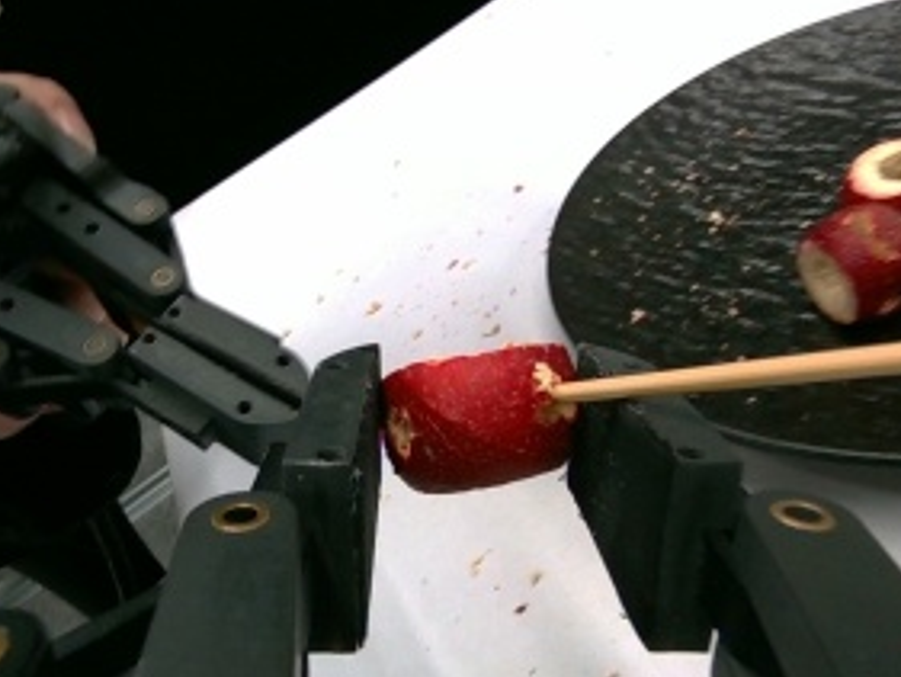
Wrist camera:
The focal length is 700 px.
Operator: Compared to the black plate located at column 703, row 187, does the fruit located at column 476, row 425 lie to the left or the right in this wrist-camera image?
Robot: left
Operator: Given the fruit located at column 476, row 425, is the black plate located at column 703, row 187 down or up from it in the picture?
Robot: up
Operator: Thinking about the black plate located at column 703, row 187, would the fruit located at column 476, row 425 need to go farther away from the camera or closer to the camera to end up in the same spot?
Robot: farther
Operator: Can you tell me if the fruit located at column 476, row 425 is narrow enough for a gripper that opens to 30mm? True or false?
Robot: true
